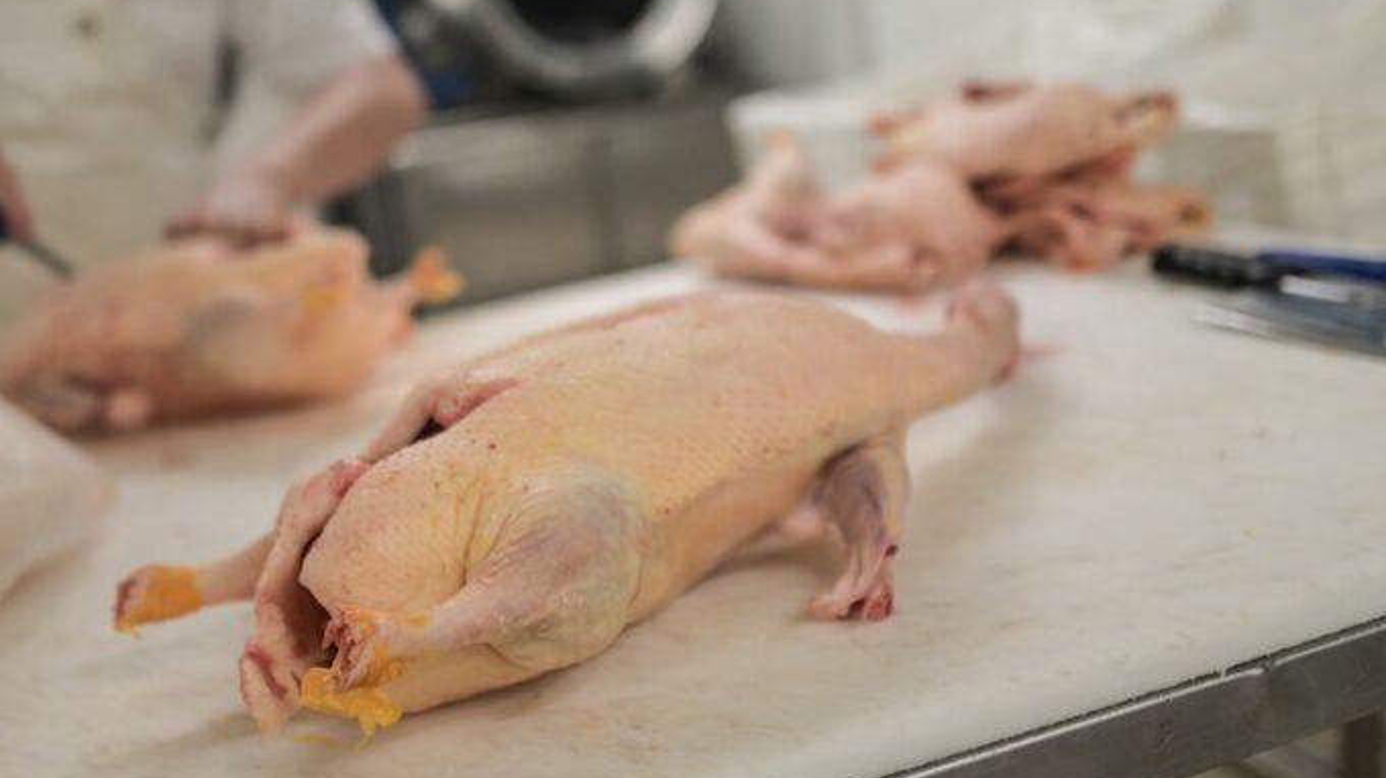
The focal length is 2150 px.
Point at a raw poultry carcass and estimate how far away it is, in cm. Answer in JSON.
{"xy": [585, 497], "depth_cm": 107.0}
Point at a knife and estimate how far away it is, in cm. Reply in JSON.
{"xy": [3, 233], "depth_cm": 165.7}
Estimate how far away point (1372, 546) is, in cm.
109.6
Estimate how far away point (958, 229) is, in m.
1.591
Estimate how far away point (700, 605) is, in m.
1.141
